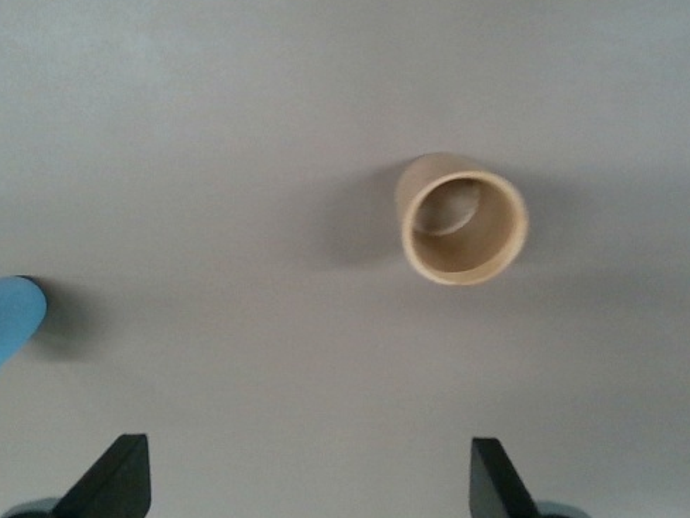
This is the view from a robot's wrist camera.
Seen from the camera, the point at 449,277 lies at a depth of 39.5 centimetres.
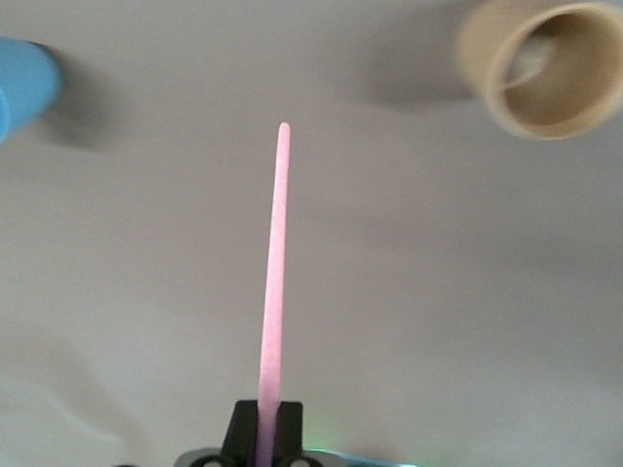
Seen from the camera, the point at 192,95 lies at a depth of 44.1 centimetres.
